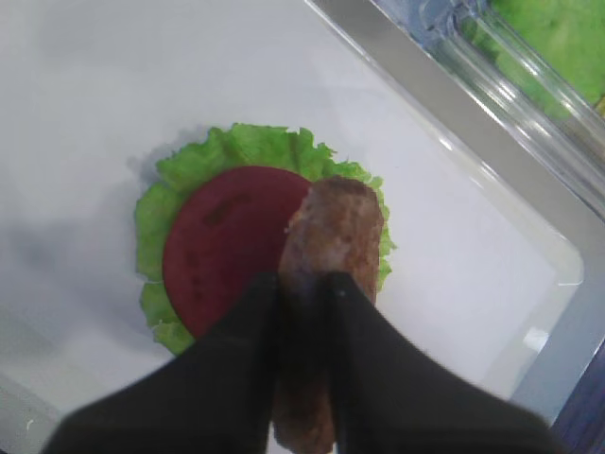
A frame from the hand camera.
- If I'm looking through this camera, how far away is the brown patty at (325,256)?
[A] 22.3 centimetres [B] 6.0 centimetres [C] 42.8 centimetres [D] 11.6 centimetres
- D
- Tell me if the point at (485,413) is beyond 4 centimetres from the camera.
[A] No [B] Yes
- B
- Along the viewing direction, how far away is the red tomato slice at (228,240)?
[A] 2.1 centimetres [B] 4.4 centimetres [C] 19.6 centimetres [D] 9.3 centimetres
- C
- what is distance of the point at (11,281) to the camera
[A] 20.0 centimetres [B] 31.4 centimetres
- A
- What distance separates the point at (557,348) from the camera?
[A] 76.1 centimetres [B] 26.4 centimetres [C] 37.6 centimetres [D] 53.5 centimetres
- B
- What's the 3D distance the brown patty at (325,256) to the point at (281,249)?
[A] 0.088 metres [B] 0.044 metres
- A
